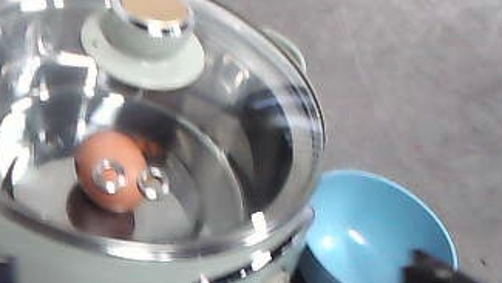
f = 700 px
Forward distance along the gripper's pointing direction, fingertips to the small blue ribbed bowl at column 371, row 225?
36.2 centimeters
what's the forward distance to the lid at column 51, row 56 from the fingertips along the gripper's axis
33.2 centimeters
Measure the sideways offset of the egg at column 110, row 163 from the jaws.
6.1 centimeters left
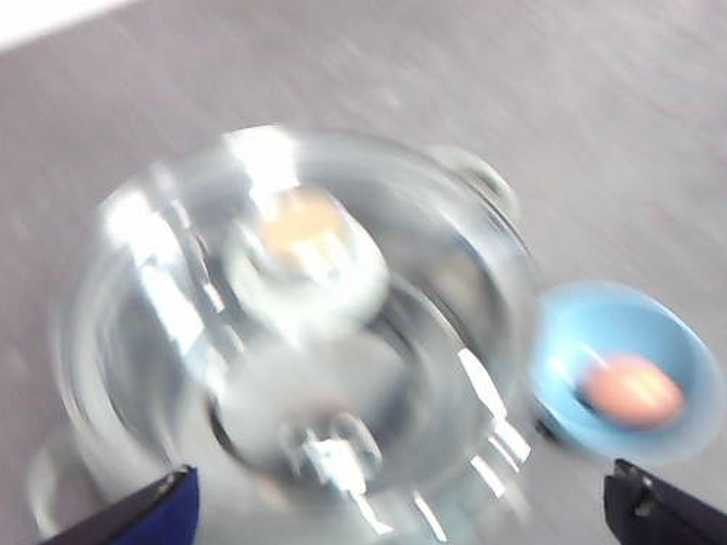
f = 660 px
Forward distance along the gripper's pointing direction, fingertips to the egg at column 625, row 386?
28.0 centimeters
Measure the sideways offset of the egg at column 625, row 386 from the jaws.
14.3 centimeters right
